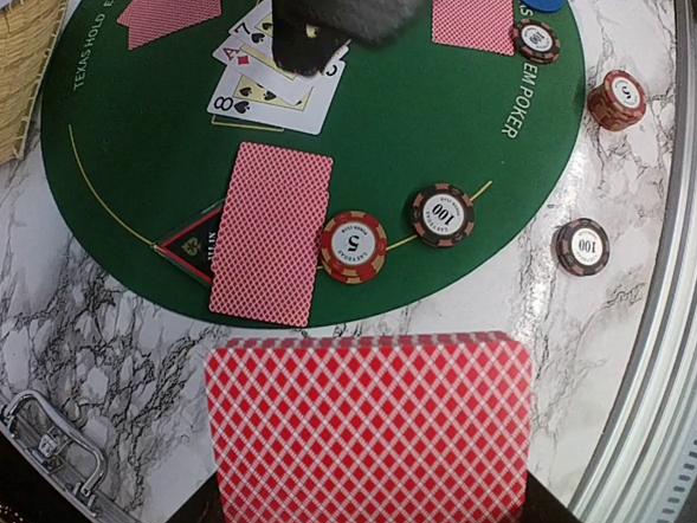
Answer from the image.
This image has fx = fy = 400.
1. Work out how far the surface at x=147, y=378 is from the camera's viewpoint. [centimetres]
around 25.1 cm
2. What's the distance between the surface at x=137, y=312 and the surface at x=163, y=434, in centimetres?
around 8.9 cm
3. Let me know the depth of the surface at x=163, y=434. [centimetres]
around 24.6 cm
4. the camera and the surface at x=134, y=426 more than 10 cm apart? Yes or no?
yes
